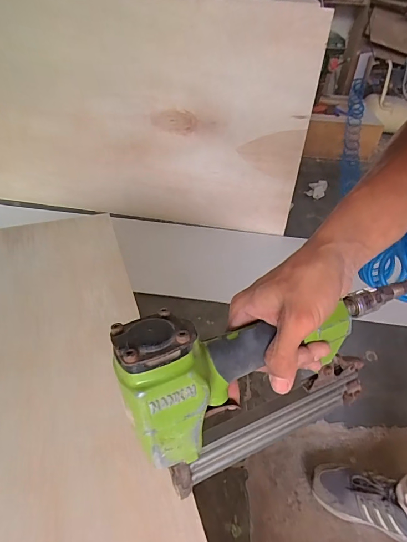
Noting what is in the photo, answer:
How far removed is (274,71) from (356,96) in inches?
45.25

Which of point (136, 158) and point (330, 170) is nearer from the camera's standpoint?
point (136, 158)

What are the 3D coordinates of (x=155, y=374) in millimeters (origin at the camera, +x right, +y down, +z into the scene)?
(-31, 67, 236)

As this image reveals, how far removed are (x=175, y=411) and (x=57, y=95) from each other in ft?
4.777

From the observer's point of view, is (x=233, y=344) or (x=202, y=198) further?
(x=202, y=198)

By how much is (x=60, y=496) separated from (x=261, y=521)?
0.667 metres

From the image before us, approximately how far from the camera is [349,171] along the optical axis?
206.2cm

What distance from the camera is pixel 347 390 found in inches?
14.34

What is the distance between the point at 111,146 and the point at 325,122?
1151 mm

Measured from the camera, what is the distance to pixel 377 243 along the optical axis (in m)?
0.313

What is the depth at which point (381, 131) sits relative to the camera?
6.591 ft

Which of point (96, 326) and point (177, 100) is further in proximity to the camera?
point (177, 100)

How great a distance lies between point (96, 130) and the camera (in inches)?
56.49

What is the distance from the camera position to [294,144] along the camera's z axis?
135.7cm

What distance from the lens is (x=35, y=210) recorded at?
5.270 feet

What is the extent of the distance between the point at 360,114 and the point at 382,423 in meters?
1.687

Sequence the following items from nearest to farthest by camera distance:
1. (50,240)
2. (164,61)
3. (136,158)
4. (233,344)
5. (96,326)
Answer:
(233,344), (96,326), (50,240), (164,61), (136,158)

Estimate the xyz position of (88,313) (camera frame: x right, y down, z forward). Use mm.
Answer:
(-144, 54, 462)

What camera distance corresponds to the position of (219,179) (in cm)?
148.7

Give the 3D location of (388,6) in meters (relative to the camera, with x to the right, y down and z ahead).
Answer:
(1.108, -1.582, 2.185)

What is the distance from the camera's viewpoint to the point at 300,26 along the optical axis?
3.721 feet

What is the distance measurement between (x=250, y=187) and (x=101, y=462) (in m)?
1.288

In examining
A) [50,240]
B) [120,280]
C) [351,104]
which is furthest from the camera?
[351,104]
